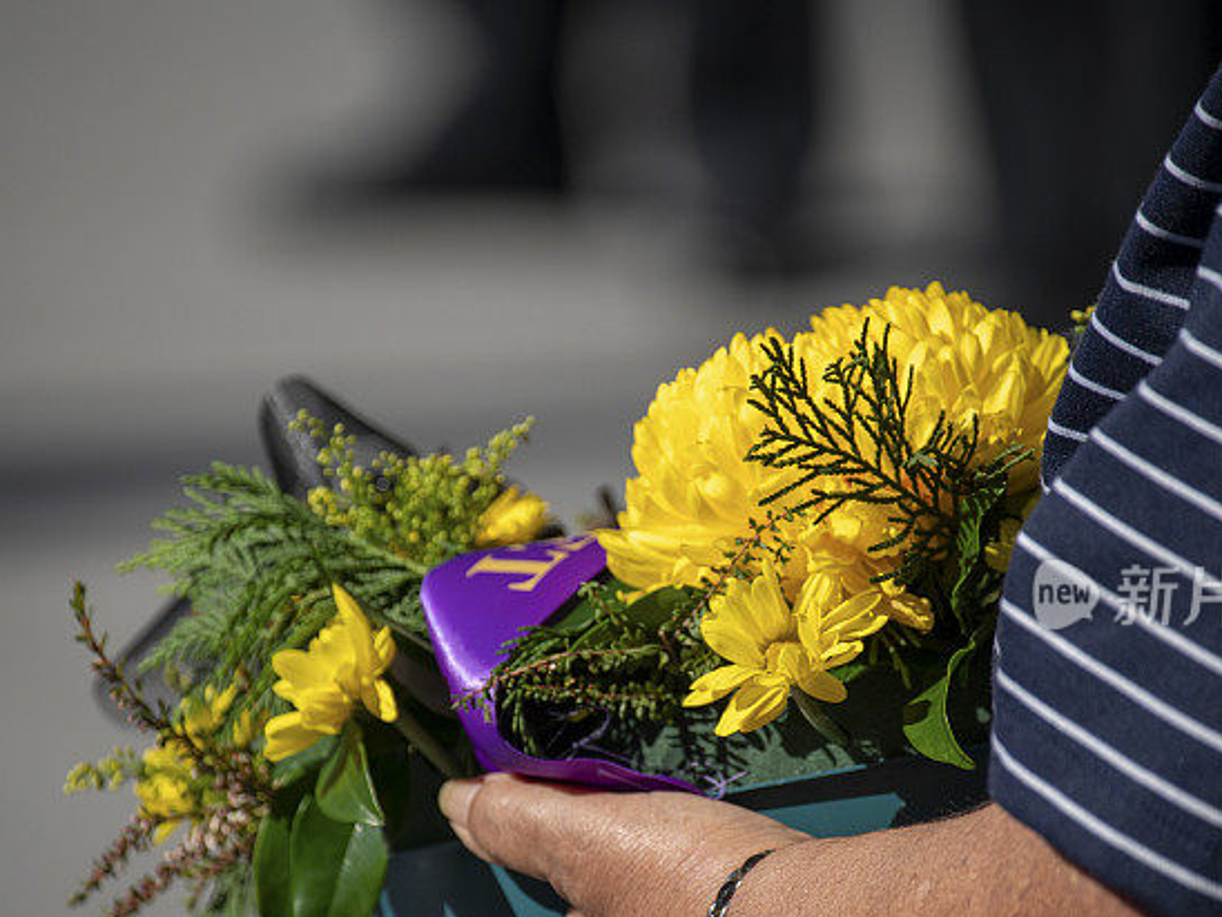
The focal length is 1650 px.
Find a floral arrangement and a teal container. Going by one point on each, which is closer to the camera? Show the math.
Floral arrangement: at (616, 674), depth ≈ 55.8 cm
Teal container: at (531, 913), depth ≈ 61.9 cm
Depths: 55.8 < 61.9
Answer: floral arrangement
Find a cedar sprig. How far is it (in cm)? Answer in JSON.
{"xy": [877, 458], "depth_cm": 50.0}
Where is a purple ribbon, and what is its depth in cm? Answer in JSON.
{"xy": [489, 630], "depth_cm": 56.1}
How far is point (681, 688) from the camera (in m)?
0.561
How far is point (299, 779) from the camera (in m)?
0.602
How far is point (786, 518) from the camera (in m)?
0.514
